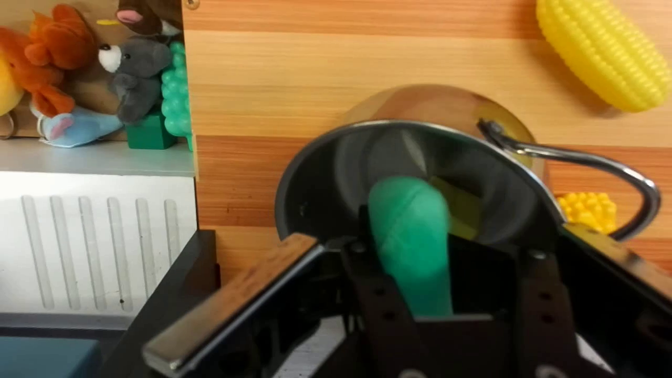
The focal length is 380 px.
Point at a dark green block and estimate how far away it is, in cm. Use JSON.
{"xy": [148, 134], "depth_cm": 32.0}
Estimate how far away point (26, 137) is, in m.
0.349
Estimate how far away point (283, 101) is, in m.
0.236
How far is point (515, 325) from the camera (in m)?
0.085
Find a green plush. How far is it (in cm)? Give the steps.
Location: (409, 217)
Edge pixels: (377, 248), (447, 246)
Size in the image = √((447 − 377)² + (248 − 246)²) = 70 px
Actual size ≈ 2.5 cm
Depth = focal length × actual size / size in the image = 380 × 2.5 / 70 = 13.6 cm
